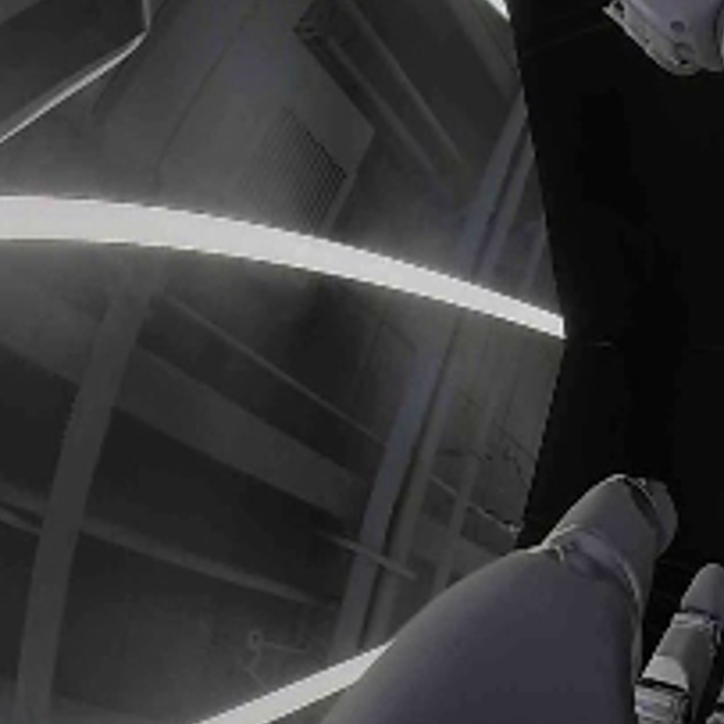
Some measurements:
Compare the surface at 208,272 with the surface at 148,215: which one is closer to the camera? the surface at 148,215
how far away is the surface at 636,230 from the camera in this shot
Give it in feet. 5.0 feet
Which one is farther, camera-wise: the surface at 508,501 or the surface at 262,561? the surface at 508,501
